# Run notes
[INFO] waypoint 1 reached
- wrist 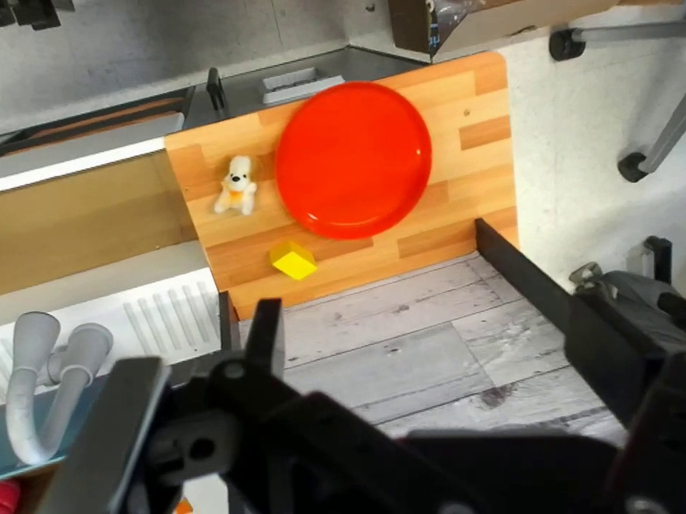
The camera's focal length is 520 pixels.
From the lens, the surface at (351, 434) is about 84 millimetres away.
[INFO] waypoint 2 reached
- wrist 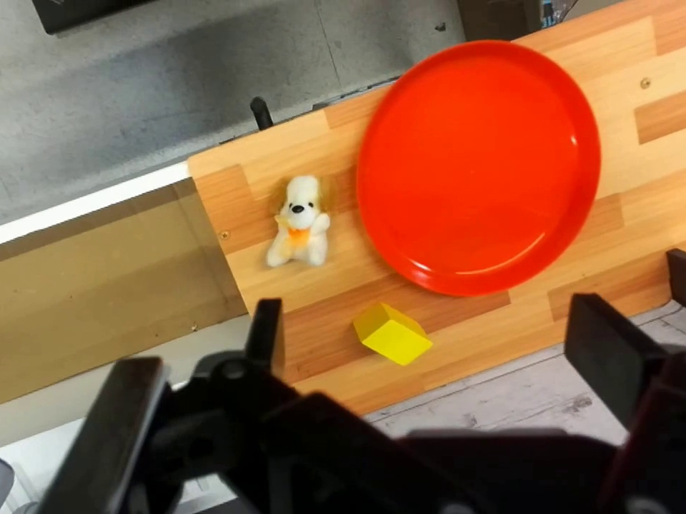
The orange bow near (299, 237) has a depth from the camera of 368 millimetres.
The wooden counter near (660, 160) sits 398 millimetres from the camera.
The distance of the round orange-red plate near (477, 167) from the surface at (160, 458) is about 338 millimetres.
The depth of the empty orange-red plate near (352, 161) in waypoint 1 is 601 millimetres.
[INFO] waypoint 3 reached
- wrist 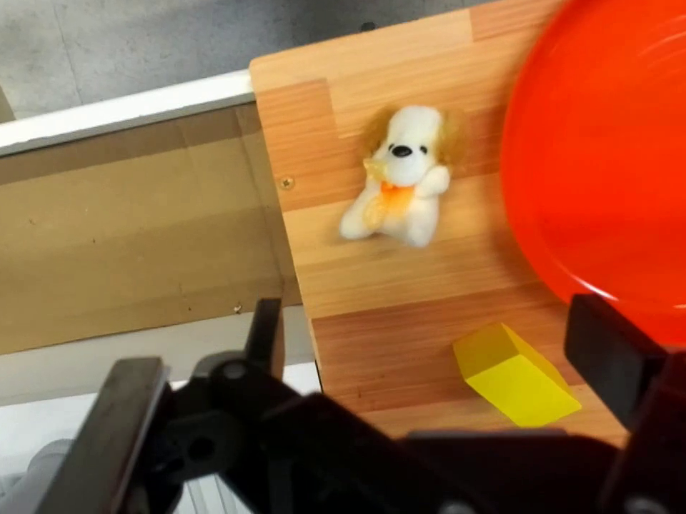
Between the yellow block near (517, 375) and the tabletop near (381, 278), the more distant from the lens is the tabletop.
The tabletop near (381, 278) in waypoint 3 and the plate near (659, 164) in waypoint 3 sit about 140 millimetres from each other.
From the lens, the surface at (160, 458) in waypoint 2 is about 96 millimetres away.
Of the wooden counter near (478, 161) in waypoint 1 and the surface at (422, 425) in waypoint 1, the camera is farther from the wooden counter near (478, 161) in waypoint 1.
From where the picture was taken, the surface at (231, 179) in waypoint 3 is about 361 millimetres away.
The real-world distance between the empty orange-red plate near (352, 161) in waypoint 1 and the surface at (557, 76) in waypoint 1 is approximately 807 millimetres.
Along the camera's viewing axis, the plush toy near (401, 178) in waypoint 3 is 226 millimetres out.
